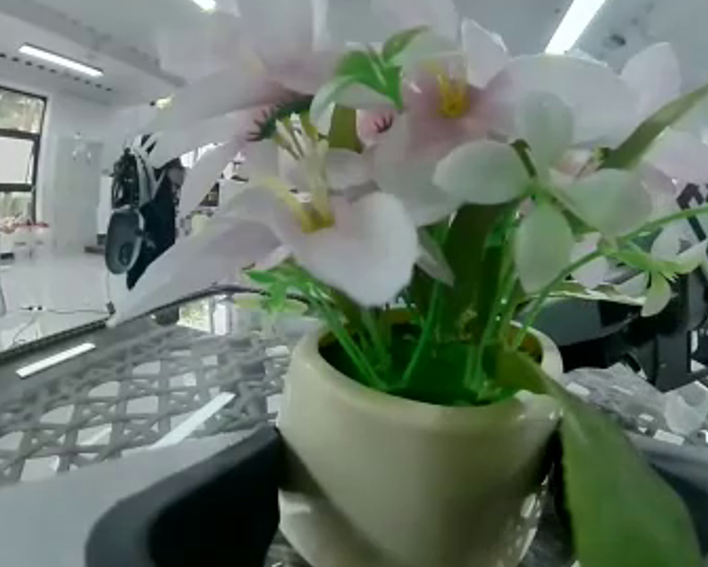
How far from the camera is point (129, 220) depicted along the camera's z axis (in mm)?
2068

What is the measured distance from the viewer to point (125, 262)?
7.009 feet

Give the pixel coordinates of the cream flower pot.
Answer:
[401,466]

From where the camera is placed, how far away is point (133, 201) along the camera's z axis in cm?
206.0

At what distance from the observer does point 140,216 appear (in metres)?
2.06
